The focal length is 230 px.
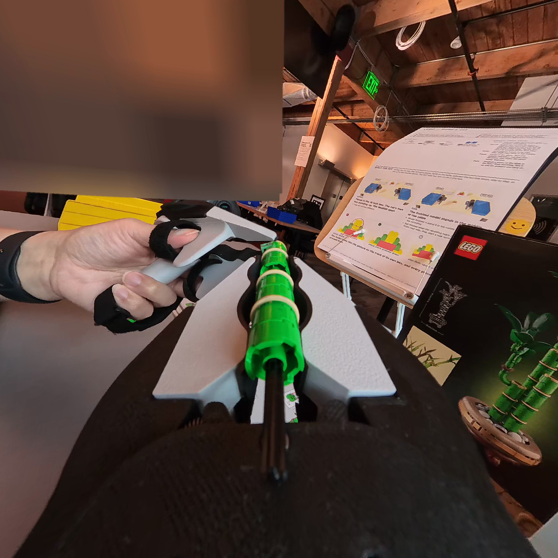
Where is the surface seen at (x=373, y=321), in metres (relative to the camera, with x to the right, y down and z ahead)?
(0.035, 0.016, 0.087)

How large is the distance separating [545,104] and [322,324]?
204.04 inches

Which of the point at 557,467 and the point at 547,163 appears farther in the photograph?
the point at 547,163

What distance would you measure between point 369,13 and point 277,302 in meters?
4.514

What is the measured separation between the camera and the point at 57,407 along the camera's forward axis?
0.678ft

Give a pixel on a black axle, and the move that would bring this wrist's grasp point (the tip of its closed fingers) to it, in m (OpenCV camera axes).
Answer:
[273, 423], offset (0.000, 0.046, -0.101)

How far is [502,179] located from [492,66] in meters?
4.426

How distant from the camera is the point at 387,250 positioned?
0.464 metres

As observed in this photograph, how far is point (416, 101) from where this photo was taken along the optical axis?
4.560m

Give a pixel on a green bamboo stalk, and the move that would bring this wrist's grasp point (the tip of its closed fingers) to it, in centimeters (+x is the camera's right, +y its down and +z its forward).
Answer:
[274,305], offset (0.0, 2.2, -7.3)

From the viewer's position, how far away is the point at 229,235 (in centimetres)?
17.9

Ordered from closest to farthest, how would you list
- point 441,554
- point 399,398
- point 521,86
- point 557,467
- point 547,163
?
point 441,554, point 399,398, point 557,467, point 547,163, point 521,86

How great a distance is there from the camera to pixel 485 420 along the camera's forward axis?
0.824 ft

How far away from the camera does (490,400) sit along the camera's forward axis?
0.250 metres

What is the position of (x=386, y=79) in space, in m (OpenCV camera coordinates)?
(1.765, -3.284, 3.859)

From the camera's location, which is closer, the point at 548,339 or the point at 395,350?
the point at 395,350

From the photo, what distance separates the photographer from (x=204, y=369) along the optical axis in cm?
7.0

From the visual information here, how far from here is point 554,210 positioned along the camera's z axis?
2931 millimetres

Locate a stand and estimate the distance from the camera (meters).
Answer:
(438, 205), 0.433 meters

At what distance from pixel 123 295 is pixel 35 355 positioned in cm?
16.0
